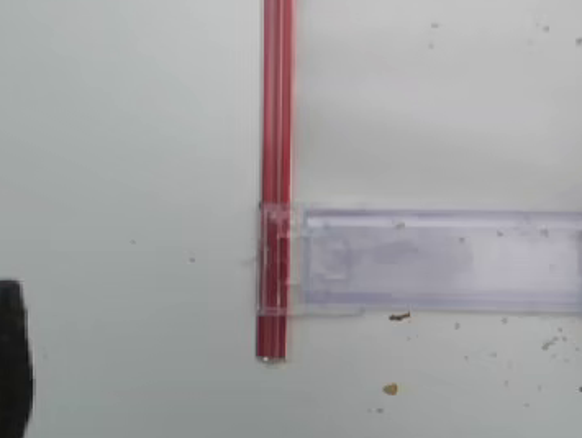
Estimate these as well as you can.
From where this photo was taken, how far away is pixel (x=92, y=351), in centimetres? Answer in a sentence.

Along the camera's viewing axis, pixel (x=92, y=351) is 29.4 cm out.

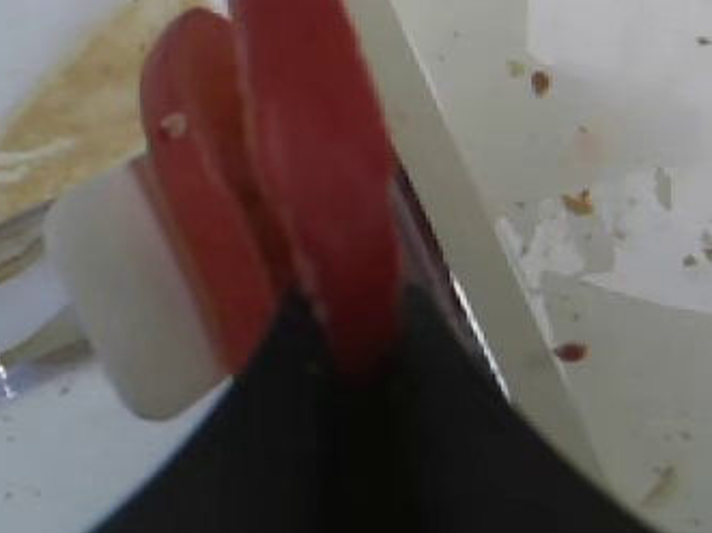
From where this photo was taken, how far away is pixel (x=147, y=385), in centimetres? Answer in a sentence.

Along the camera's viewing axis, pixel (x=147, y=385) is 16.3 cm out.

